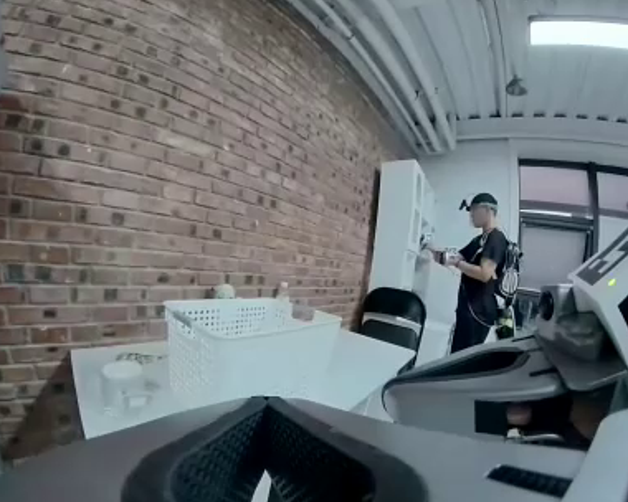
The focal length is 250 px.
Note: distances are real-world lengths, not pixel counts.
[INFO] line length the spot at (382, 207) to the spot at (45, 170): 75.3 inches
[INFO] estimated 3D distance, the spot at (95, 205) to the spot at (374, 377): 40.0 inches
[INFO] the spot at (45, 170) depth from viewpoint: 16.6 inches
[INFO] far object the spot at (382, 207) vs the spot at (95, 205): The spot at (382, 207)
[INFO] the spot at (453, 240) depth (from camera): 105.6 inches
